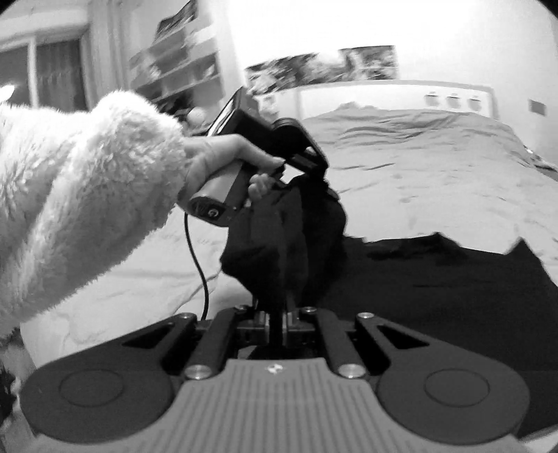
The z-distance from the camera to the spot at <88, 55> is one hundred eighty-one centimetres.
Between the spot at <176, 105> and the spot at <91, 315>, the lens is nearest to the spot at <91, 315>.
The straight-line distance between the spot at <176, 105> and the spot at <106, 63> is one hundred five centimetres.
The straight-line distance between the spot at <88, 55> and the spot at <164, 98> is one hundred eighteen centimetres.
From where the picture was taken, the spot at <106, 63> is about one hundred ninety-five centimetres away.
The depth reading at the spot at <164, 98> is two hundred forty-nine centimetres.
